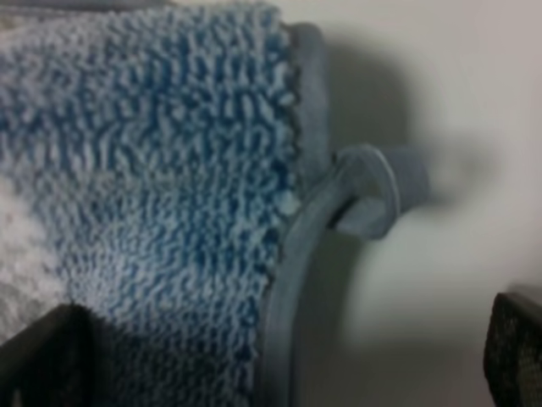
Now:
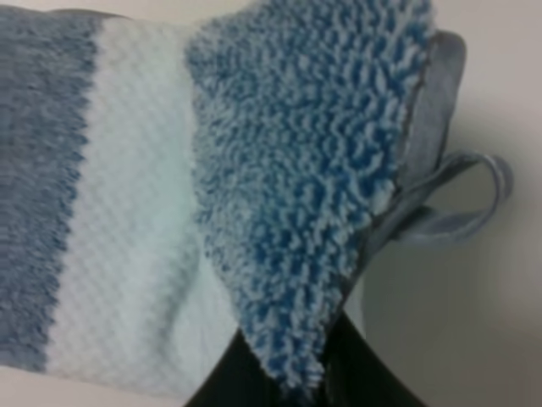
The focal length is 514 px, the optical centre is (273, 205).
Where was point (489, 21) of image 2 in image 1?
out of view
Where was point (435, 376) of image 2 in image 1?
out of view
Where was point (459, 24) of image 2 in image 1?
out of view
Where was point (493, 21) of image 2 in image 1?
out of view
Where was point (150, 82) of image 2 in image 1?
out of view
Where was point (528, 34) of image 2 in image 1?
out of view
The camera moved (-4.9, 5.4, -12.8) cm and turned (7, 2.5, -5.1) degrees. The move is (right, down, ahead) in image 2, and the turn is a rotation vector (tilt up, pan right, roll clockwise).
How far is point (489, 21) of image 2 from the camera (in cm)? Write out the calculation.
In image 1: out of view, so can't triangulate
Depth by eye ≈ 24.9 cm
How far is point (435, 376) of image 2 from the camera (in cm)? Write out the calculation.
In image 1: out of view, so can't triangulate
Depth by eye ≈ 26.5 cm
